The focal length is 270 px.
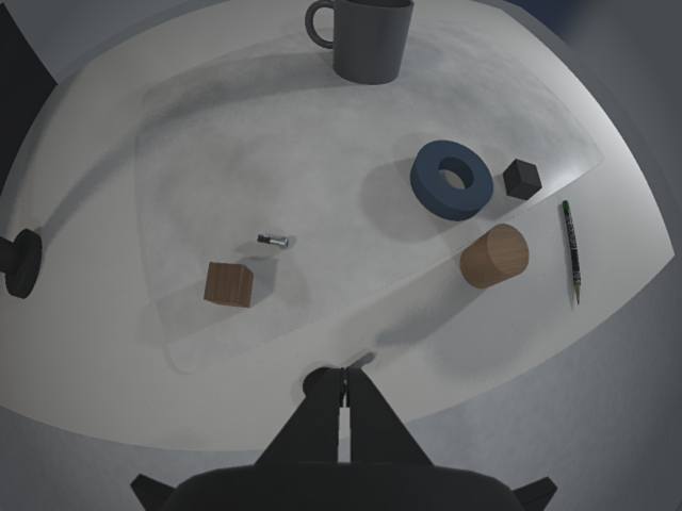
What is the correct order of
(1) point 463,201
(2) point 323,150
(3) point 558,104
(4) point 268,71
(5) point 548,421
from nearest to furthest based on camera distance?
(1) point 463,201 < (2) point 323,150 < (4) point 268,71 < (3) point 558,104 < (5) point 548,421

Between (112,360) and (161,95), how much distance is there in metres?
0.32

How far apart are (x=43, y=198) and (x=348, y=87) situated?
0.45 metres

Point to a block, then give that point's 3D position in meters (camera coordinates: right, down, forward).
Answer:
(228, 284), at (-0.070, 0.018, 0.156)

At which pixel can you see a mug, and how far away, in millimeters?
[364,37], 195 millimeters

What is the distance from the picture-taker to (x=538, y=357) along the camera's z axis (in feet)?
0.56

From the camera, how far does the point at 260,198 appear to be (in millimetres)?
203

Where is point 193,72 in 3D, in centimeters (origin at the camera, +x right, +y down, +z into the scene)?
(-19.9, -24.6, 26.4)

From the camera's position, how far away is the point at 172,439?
0.14m

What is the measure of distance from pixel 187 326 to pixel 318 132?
0.644 ft

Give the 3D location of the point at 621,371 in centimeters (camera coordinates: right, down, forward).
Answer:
(170.3, 70.1, 86.2)

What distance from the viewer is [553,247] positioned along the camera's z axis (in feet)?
0.66

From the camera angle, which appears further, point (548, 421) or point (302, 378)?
point (548, 421)

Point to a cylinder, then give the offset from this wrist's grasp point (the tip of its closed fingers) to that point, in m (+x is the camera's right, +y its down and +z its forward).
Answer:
(494,257), offset (0.096, -0.061, 0.021)

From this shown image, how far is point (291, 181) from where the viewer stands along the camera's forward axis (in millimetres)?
208

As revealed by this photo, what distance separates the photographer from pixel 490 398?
0.86 m

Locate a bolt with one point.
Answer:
(274, 241)

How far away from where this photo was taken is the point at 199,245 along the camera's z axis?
0.19 m

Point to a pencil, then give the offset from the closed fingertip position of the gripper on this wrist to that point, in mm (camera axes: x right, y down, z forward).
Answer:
(572, 249), offset (228, -68, 66)

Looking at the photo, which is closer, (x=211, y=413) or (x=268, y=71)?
(x=211, y=413)

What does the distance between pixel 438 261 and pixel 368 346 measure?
0.269 ft

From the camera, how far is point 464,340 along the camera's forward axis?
6.91 inches
